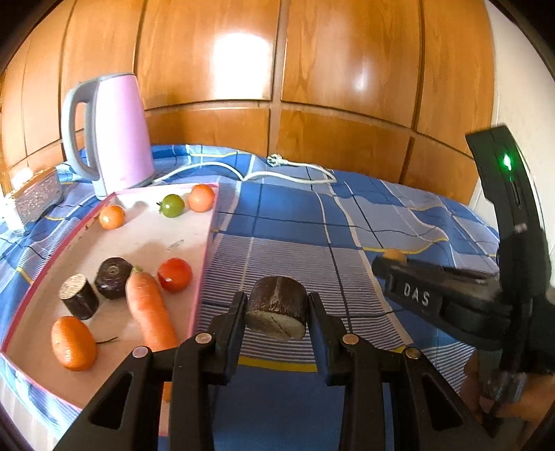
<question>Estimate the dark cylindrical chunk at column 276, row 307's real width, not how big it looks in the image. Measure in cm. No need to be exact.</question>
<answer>3 cm</answer>
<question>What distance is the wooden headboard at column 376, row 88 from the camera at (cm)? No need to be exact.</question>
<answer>39 cm</answer>
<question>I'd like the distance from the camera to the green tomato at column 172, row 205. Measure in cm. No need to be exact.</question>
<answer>25 cm</answer>
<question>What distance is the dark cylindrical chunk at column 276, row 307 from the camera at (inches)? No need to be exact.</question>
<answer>4 in</answer>
